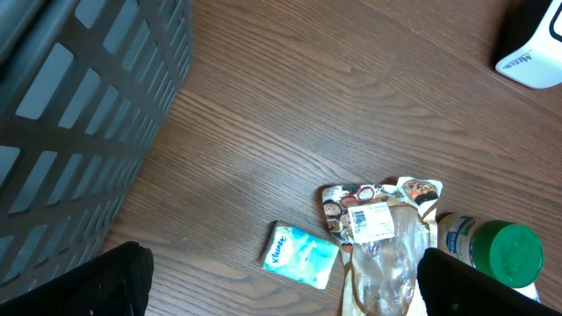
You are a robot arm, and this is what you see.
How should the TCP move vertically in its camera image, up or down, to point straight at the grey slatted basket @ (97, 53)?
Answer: Up
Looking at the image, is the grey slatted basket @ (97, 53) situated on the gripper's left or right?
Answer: Left
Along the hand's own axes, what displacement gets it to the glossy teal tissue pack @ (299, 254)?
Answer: Right: 0.8 in, then down: 6.2 in, then forward: 6.3 in
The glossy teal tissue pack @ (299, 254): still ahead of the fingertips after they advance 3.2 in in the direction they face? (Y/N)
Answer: Y
